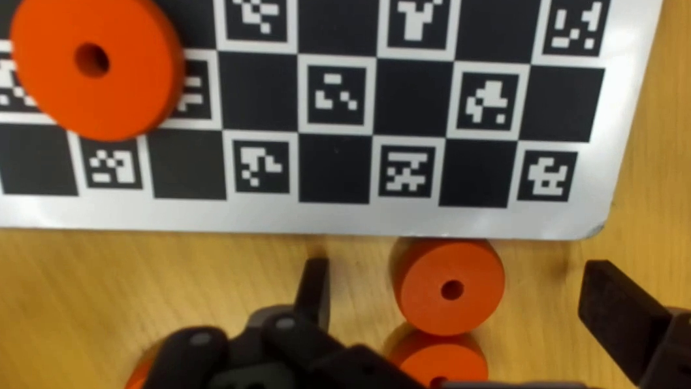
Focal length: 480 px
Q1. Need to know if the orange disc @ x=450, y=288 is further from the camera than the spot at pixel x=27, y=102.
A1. Yes.

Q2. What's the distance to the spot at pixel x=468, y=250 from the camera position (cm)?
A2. ~15.0 centimeters.

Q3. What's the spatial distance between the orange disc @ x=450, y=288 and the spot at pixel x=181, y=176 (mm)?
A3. ~91 millimeters.

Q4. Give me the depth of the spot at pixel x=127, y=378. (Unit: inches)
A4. ~6.6 inches.

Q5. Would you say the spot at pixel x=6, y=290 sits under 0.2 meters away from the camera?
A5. Yes.

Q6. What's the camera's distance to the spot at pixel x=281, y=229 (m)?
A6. ~0.139 meters.

